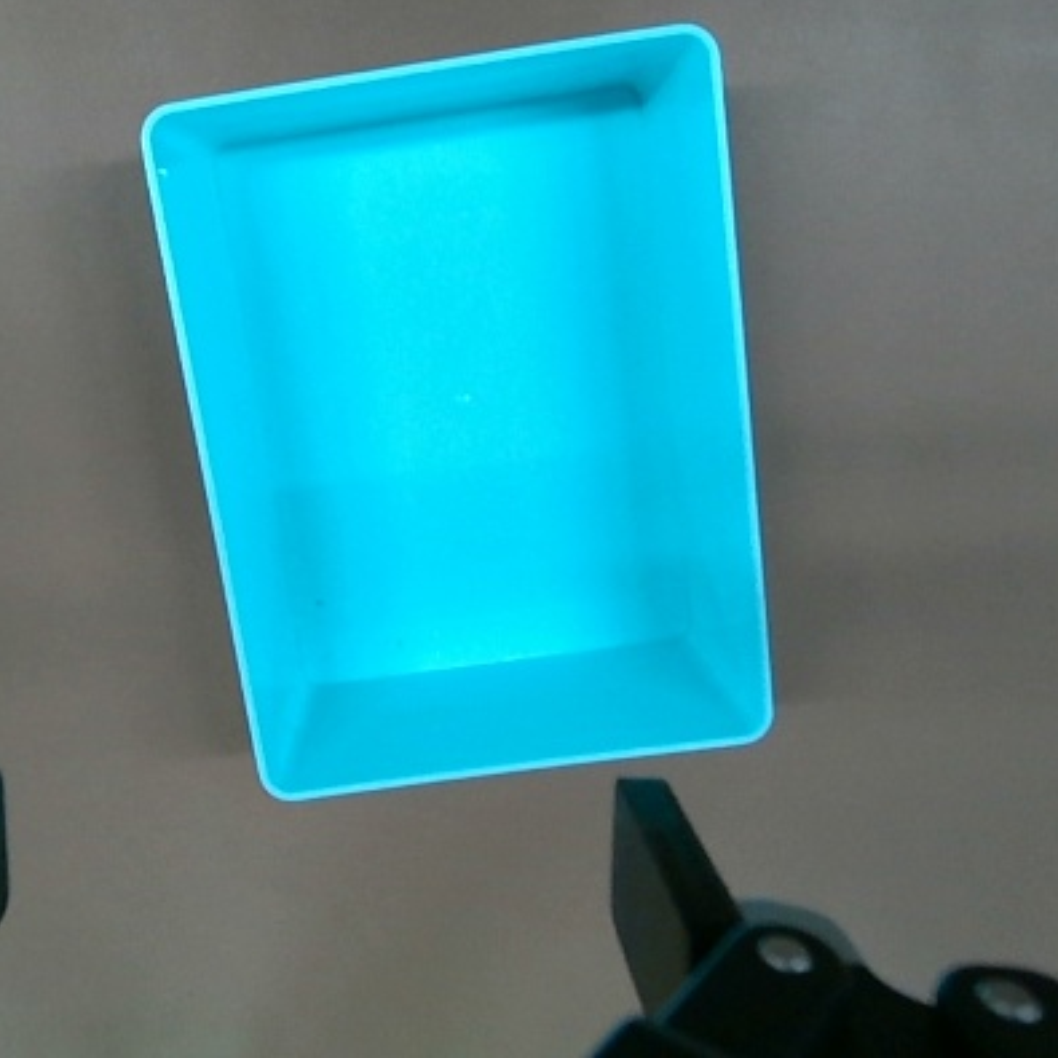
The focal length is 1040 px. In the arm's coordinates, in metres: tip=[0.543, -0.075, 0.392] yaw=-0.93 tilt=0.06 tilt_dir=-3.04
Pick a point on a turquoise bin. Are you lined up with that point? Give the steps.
Turquoise bin: at (462, 700)
Going straight down, the gripper lands at: (382, 405)
Error right in the picture ≈ 0.041 m
Error up in the picture ≈ -0.151 m
Picture right, in the arm's axes = (cos(yaw), sin(yaw)) = (cos(-0.93), sin(-0.93)) = (0.598, -0.802)
Picture up, in the arm's axes = (-sin(yaw), cos(yaw)) = (0.802, 0.598)
Move = error right × picture right + error up × picture up = 0.041 × (0.598, -0.802) + (-0.151) × (0.802, 0.598) = (-0.097, -0.123) m
Goal = tip + move = (0.543, -0.075) + (-0.097, -0.123) = (0.446, -0.198) m
Distance to move = √((-0.097)² + (-0.123)²) = 0.157 m
Lined up (within 0.02 m)? 0.157 ≥ 0.02, so no
